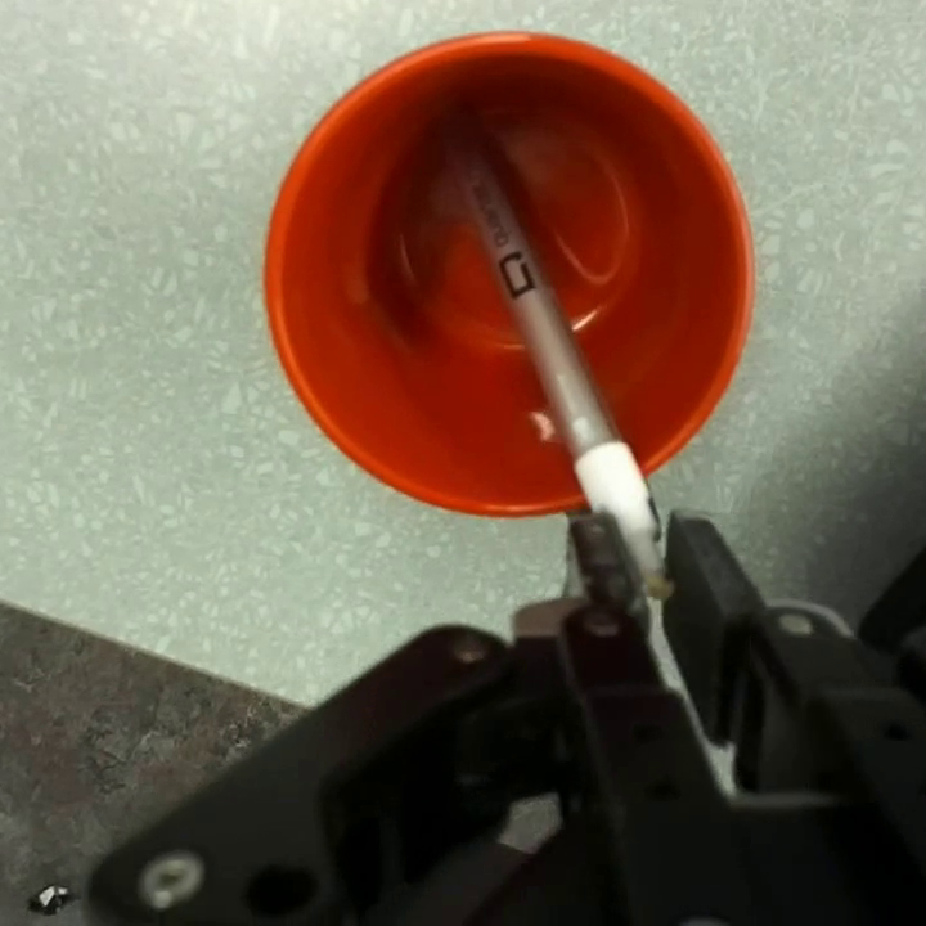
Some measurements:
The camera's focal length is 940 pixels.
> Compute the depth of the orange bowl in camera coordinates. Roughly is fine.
About 228 millimetres.
